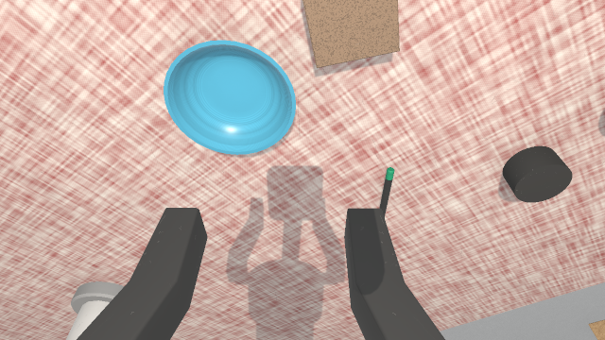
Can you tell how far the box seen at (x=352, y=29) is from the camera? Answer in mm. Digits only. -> 242
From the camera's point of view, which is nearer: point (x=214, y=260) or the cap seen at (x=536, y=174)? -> cap seen at (x=536, y=174)
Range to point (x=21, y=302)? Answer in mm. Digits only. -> 526
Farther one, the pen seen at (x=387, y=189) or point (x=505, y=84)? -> pen seen at (x=387, y=189)
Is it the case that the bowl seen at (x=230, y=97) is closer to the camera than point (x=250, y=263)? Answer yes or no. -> yes
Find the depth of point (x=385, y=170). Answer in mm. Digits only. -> 356
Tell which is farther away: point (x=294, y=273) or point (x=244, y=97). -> point (x=294, y=273)
